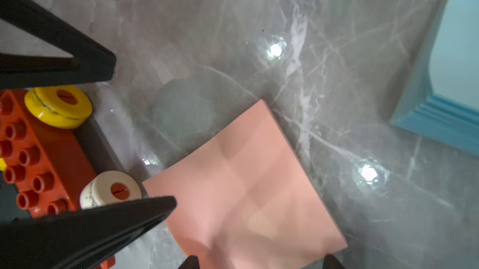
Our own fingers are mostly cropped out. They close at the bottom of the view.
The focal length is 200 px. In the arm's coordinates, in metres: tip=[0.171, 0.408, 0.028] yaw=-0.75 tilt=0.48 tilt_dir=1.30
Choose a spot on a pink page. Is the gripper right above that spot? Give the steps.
Pink page: at (250, 218)
Where the gripper would land: (266, 256)
Error right in the picture ≈ -0.009 m
Error up in the picture ≈ 0.018 m
Picture right, in the arm's axes = (cos(yaw), sin(yaw)) = (cos(-0.75), sin(-0.75)) = (0.732, -0.682)
Picture up, in the arm's axes = (-sin(yaw), cos(yaw)) = (0.682, 0.732)
Move = error right × picture right + error up × picture up = -0.009 × (0.732, -0.682) + 0.018 × (0.682, 0.732) = (0.006, 0.019) m
New position = tip + move = (0.171, 0.408) + (0.006, 0.019) = (0.177, 0.427) m
Length of the move = √(0.006² + 0.019²) = 0.01992 m
Lined up (within 0.02 m)? 0.01992 < 0.02, so yes
